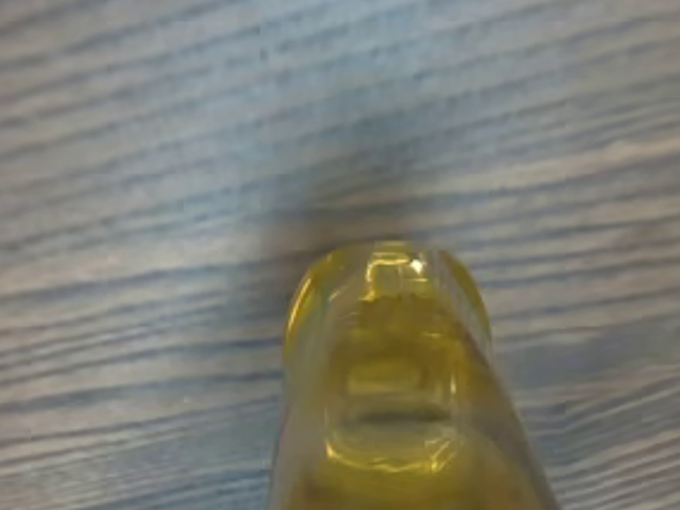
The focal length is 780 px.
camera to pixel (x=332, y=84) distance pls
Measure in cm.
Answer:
Approximately 21.6 centimeters
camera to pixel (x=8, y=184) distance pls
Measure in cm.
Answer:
Approximately 21.9 centimeters
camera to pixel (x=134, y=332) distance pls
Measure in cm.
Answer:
Approximately 22.3 centimeters
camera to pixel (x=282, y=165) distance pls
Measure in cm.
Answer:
Approximately 21.9 centimeters
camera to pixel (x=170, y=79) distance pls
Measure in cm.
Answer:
Approximately 21.6 centimeters
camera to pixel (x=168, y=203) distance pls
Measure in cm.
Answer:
Approximately 22.0 centimeters
